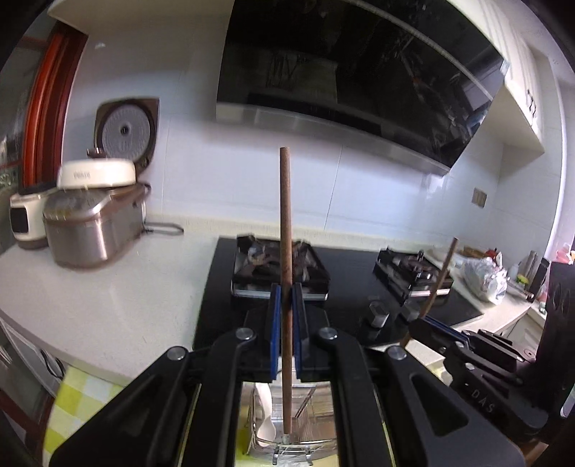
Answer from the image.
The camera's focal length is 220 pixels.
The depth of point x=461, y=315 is 46 centimetres.
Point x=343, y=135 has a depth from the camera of 63 centimetres.
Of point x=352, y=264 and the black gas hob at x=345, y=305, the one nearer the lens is the black gas hob at x=345, y=305.
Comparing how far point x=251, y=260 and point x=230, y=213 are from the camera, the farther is point x=230, y=213.
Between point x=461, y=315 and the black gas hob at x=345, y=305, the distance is 38 centimetres.
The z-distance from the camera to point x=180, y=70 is 53 centimetres.
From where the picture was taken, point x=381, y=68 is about 44 centimetres away.
